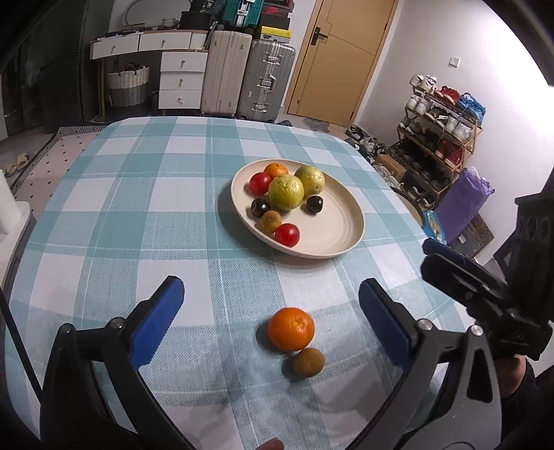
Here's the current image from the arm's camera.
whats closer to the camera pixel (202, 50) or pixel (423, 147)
Pixel (202, 50) is the nearer one.
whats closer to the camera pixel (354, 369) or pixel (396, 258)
Pixel (354, 369) is the nearer one.
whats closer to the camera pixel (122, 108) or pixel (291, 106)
Pixel (122, 108) is the nearer one.
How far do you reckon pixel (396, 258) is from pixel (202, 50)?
Around 166.5 cm.
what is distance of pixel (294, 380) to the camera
The depth is 14.8 cm.
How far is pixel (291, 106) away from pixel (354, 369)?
It comes to 236.8 cm.
